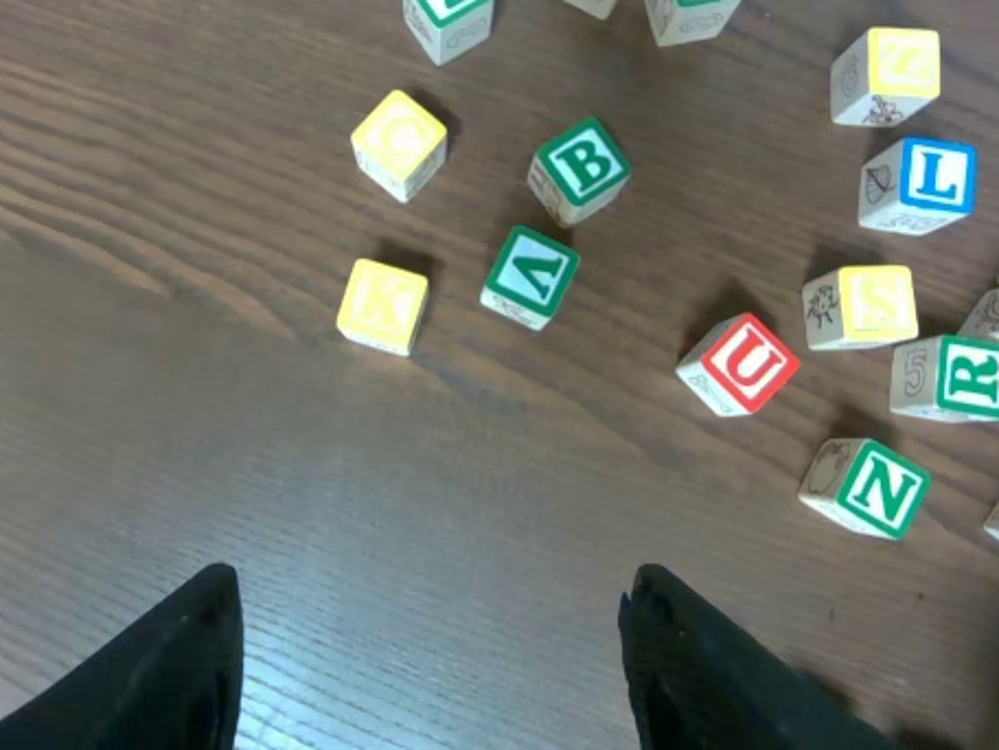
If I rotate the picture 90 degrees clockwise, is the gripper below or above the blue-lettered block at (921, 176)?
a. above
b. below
a
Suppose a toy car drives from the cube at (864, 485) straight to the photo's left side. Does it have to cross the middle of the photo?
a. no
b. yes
b
